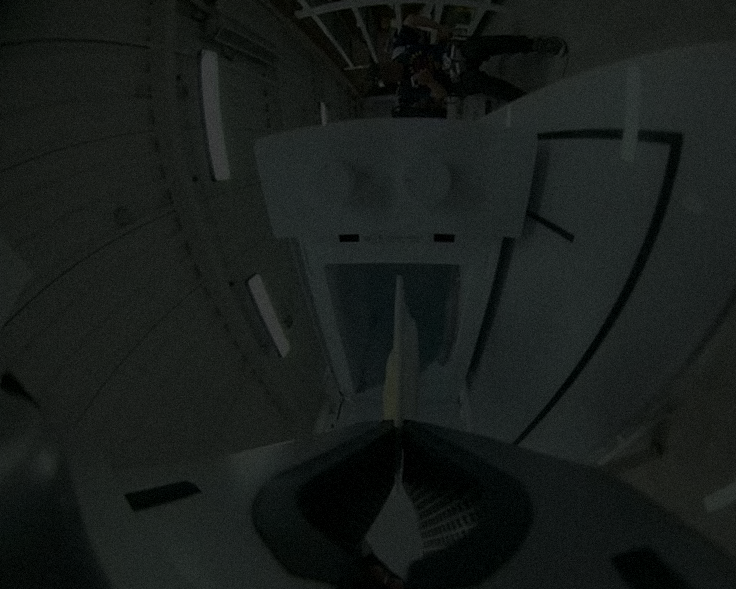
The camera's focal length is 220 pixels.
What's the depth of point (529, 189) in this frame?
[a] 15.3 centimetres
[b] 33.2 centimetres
a

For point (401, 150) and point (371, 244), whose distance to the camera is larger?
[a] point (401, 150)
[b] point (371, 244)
b

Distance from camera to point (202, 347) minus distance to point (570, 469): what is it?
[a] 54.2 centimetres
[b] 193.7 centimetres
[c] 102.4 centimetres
b

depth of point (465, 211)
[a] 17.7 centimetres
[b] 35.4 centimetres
a

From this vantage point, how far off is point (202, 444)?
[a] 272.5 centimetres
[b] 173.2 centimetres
b

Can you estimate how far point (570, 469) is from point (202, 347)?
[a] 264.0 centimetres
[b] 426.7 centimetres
a

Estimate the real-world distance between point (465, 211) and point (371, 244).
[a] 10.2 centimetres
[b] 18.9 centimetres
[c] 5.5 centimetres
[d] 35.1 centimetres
a

